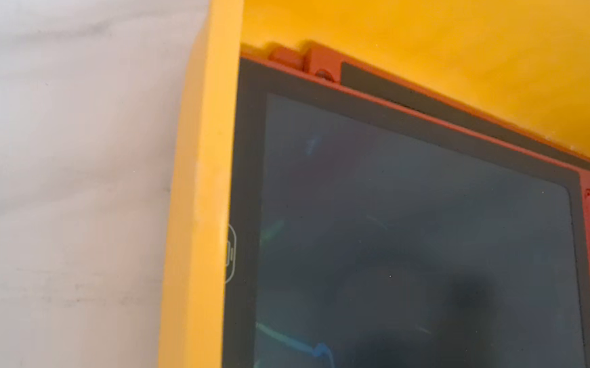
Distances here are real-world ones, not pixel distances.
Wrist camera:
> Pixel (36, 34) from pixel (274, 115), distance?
approx 3.4in
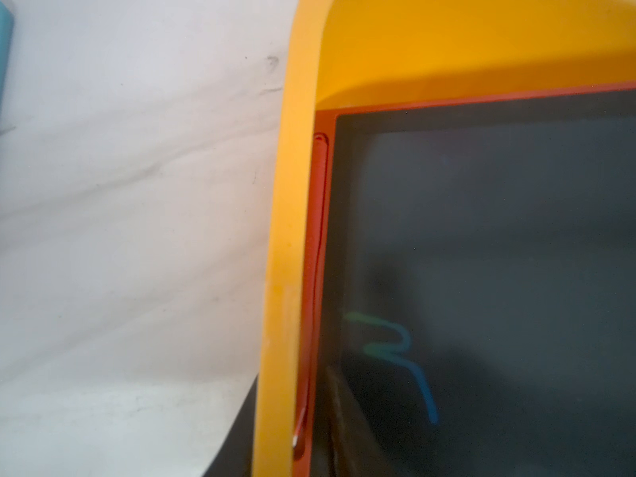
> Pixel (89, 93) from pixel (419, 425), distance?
approx 7.3in
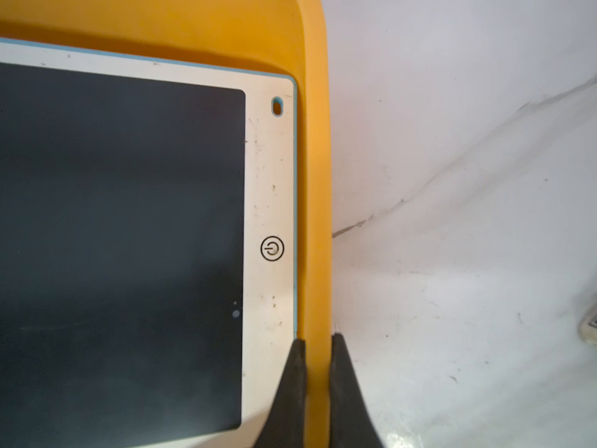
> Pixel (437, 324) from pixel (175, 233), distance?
approx 5.7in
